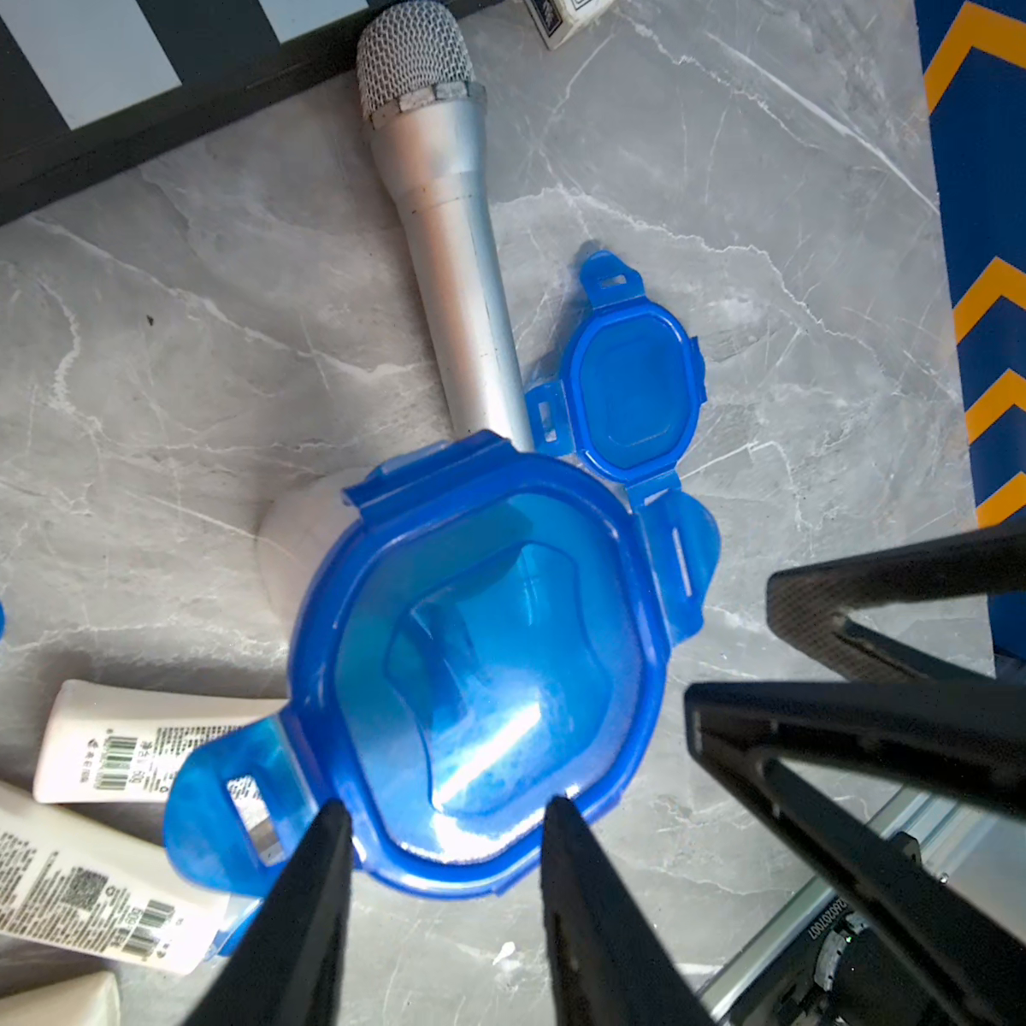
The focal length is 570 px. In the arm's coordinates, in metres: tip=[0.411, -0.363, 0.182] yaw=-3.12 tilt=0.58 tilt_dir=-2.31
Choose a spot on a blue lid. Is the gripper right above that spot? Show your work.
Blue lid: at (499, 607)
Where the gripper would land: (417, 784)
Offset right in the picture ≈ 0.017 m
Offset up in the picture ≈ 0.031 m
Picture right, in the arm's axes = (cos(yaw), sin(yaw)) = (cos(-3.12), sin(-3.12)) = (-1.000, -0.022)
Picture up, in the arm's axes = (-sin(yaw), cos(yaw)) = (0.022, -1.000)
Move = offset right * picture right + offset up * picture up = 0.017 * (-1.000, -0.022) + 0.031 * (0.022, -1.000) = (-0.016, -0.031) m
Target = tip + move = (0.411, -0.363) + (-0.016, -0.031) = (0.395, -0.394) m
Distance to move = sqrt((-0.016)^2 + (-0.031)^2) = 0.035 m
Lined up (within 0.02 m)? 0.035 >= 0.02, so no
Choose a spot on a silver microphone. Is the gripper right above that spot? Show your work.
Silver microphone: at (420, 91)
Where the gripper would land: (417, 784)
Offset right in the picture ≈ 0.039 m
Offset up in the picture ≈ 0.179 m
Picture right, in the arm's axes = (cos(yaw), sin(yaw)) = (cos(-3.12), sin(-3.12)) = (-1.000, -0.022)
Picture up, in the arm's axes = (-sin(yaw), cos(yaw)) = (0.022, -1.000)
Move = offset right * picture right + offset up * picture up = 0.039 * (-1.000, -0.022) + 0.179 * (0.022, -1.000) = (-0.035, -0.180) m
Target = tip + move = (0.411, -0.363) + (-0.035, -0.180) = (0.376, -0.543) m
Distance to move = sqrt((-0.035)^2 + (-0.180)^2) = 0.183 m
Lined up (within 0.02 m)? 0.183 >= 0.02, so no
